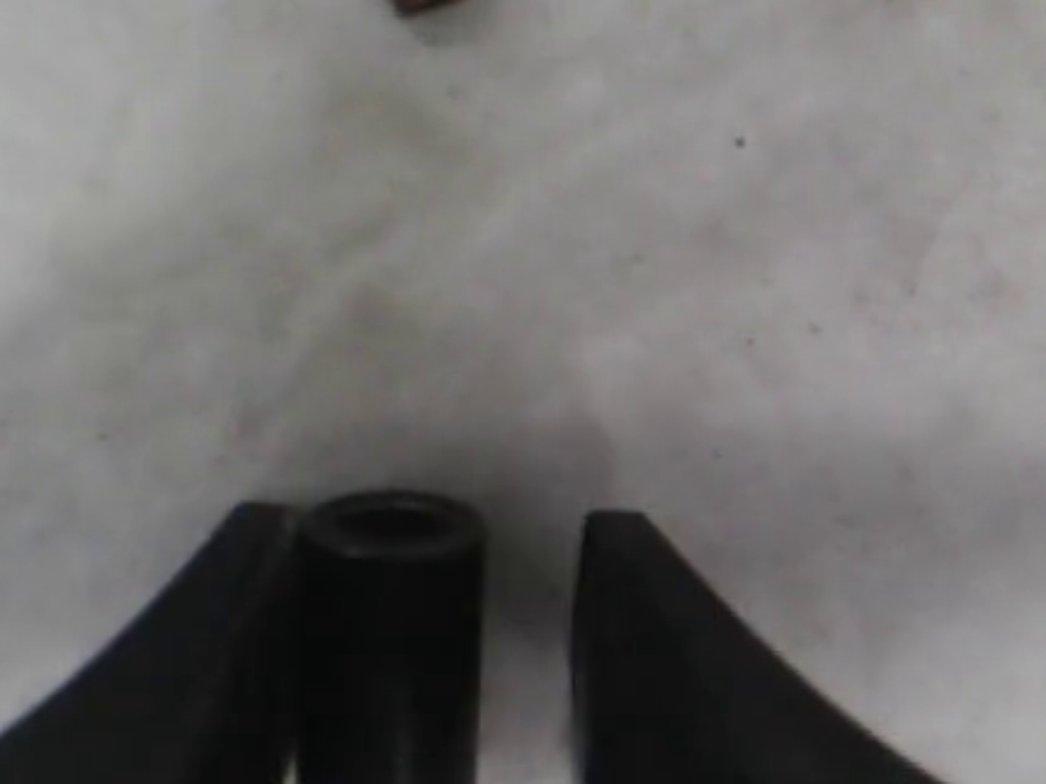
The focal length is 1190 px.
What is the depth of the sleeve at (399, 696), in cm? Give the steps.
Actual size ≈ 1.6 cm
Endpoints: (294, 696), (479, 696)
Size in pixels = 479 - 294 = 185 px
Distance = focal length · actual size / size in pixels = 1190 · 1.6 / 185 = 10.3 cm
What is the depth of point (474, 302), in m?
0.115
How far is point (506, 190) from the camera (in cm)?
11.4
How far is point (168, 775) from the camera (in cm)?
7.3
